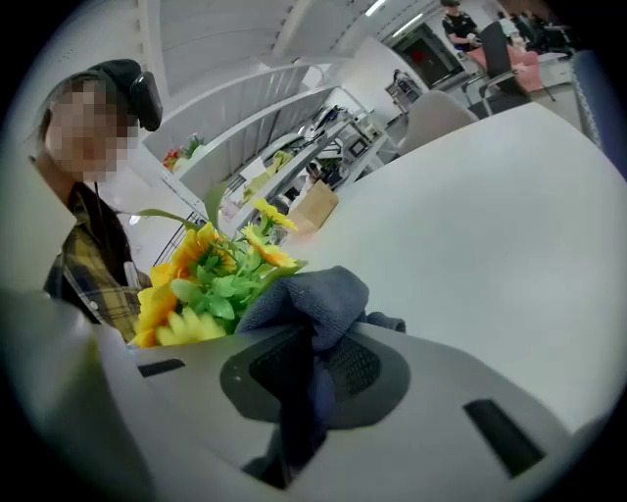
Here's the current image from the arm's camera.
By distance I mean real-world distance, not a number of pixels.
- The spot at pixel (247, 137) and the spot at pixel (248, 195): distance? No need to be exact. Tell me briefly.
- approx 48cm
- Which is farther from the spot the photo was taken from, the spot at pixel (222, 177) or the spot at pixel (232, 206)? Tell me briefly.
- Looks like the spot at pixel (222, 177).
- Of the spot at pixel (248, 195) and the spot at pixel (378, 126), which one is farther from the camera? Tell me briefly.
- It would be the spot at pixel (378, 126).
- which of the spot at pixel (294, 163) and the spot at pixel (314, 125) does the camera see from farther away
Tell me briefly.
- The spot at pixel (314, 125), by depth.
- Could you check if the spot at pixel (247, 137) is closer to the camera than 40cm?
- No.
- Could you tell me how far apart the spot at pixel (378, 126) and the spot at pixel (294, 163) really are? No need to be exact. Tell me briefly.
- It comes to 134cm.
